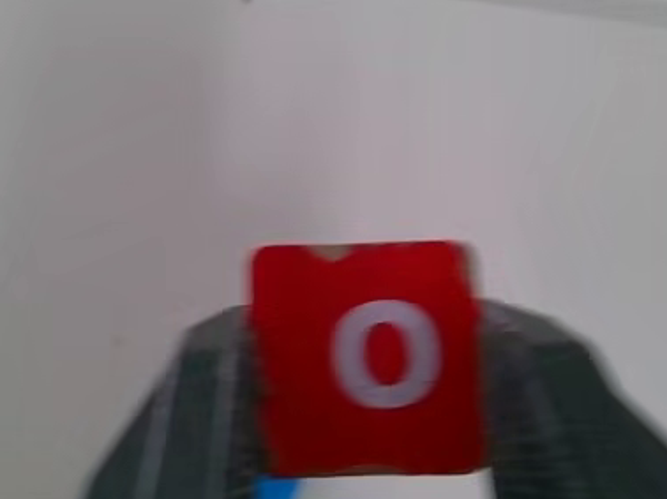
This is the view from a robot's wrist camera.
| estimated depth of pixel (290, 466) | 94 millimetres |
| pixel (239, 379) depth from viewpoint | 78 millimetres |
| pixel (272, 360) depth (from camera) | 95 millimetres |
